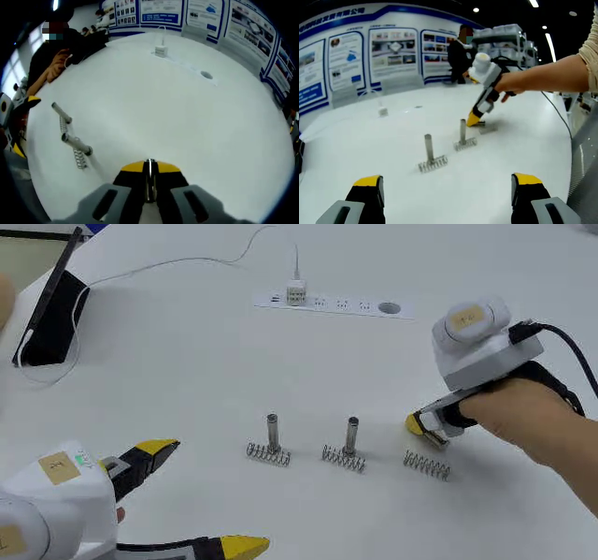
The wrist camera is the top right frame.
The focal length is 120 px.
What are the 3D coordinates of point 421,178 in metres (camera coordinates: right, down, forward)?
(-0.043, 0.107, 0.173)

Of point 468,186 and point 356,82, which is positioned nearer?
point 468,186

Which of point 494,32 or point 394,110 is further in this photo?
point 494,32

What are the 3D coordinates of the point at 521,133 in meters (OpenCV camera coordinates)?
(0.207, 0.056, 0.299)

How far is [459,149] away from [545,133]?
0.278 m

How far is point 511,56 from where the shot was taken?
197.9 centimetres

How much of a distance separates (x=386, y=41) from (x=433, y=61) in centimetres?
102.5

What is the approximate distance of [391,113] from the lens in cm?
48.2

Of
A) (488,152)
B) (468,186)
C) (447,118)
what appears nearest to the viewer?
(468,186)

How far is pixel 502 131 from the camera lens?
0.313 metres

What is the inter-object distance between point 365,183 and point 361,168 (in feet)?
0.512

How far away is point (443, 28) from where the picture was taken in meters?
2.224

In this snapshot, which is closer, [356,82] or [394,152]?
[394,152]

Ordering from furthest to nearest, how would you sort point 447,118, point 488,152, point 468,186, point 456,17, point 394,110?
1. point 456,17
2. point 394,110
3. point 447,118
4. point 488,152
5. point 468,186

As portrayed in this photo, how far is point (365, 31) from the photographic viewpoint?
52.88 inches

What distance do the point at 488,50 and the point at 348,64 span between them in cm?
275.0

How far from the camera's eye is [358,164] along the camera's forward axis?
18.4cm

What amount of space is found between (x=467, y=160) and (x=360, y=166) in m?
0.219

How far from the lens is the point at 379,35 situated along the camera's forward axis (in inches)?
60.54

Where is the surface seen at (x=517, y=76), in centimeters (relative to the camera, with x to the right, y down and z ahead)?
(16.1, -8.5, 24.7)

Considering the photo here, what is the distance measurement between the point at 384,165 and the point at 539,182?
0.788 ft

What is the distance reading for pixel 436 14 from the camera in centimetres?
201.7

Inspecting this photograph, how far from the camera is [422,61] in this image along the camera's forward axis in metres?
2.181
